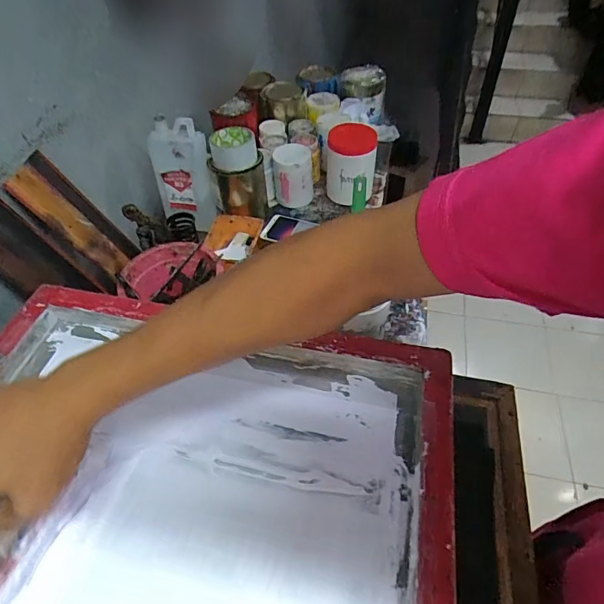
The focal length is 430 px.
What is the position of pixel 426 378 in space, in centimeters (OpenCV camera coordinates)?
(13.0, 8.0, 44.7)

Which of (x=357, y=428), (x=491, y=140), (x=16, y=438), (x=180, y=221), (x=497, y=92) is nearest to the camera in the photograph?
(x=16, y=438)

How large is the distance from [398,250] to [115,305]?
378 mm

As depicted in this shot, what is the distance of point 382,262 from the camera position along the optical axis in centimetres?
28.8

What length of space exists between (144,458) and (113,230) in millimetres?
449

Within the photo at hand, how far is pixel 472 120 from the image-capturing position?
7.276 feet

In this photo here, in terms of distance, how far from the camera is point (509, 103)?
236.8 cm

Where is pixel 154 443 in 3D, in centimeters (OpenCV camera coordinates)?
(-14.8, 14.3, 43.3)

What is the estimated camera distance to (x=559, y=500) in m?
1.291

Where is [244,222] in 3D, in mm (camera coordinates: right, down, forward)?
(-116, -160, 857)

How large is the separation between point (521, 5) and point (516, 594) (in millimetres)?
2433

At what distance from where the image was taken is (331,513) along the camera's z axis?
39.1 centimetres

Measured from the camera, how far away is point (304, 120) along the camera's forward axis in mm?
997

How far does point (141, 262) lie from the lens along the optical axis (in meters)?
0.673

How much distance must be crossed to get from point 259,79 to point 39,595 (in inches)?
40.02

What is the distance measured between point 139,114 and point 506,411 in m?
0.916

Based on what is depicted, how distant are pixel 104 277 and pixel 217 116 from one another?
481 millimetres

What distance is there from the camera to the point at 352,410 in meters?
0.459

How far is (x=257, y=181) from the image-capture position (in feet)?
2.796

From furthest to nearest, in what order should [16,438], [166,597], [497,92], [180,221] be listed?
1. [497,92]
2. [180,221]
3. [166,597]
4. [16,438]

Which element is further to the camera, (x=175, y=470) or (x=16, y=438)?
(x=175, y=470)

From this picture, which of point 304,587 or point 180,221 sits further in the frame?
point 180,221

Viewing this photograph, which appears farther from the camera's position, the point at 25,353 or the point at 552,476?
the point at 552,476
